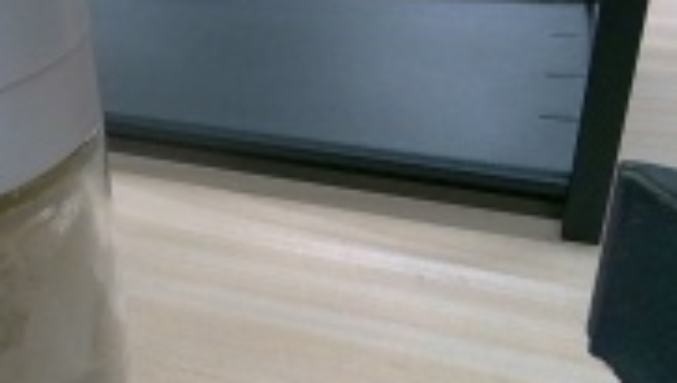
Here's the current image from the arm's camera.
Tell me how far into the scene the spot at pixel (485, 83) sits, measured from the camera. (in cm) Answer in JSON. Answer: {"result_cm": 40.0}
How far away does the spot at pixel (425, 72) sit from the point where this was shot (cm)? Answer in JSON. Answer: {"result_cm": 40.8}
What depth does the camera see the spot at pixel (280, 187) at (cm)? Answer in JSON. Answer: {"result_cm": 33.0}
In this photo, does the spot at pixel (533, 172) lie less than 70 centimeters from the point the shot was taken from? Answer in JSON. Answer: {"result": true}
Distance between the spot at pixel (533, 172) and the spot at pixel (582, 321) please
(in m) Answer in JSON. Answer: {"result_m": 0.071}
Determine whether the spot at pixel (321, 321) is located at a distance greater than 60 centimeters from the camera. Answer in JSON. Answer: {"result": false}
